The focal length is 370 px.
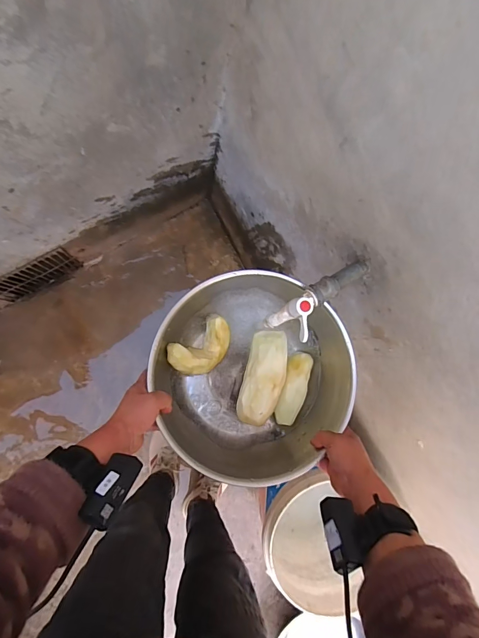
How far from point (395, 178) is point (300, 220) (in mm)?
270

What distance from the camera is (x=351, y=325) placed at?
702 mm

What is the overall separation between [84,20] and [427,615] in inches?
26.95

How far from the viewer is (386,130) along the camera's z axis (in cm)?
38.8

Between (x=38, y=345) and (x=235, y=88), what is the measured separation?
2.859ft

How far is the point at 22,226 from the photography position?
72.8cm

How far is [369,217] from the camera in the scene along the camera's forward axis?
0.488m

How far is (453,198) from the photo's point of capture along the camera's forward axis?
35.7cm

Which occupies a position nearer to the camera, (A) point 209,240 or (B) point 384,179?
(B) point 384,179

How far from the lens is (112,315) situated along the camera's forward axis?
113.4cm

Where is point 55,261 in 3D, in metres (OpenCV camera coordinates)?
(-0.484, -0.152, 0.970)

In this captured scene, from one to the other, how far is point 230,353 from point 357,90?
0.398 meters

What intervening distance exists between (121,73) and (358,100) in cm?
33.4

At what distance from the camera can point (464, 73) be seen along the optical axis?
0.289 m

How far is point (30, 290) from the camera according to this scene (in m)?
1.046

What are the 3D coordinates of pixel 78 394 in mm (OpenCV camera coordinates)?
(-481, 225, 1097)

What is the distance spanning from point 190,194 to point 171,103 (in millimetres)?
381

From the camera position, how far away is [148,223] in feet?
3.666

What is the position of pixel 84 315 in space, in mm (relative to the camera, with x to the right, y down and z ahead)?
(-467, -12, 1113)

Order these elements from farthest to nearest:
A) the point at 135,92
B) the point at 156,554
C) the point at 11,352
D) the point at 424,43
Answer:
1. the point at 11,352
2. the point at 156,554
3. the point at 135,92
4. the point at 424,43

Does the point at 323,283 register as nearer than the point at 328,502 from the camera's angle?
No

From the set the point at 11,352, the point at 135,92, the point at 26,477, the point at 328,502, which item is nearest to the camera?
the point at 26,477

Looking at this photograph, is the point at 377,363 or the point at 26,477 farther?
the point at 377,363
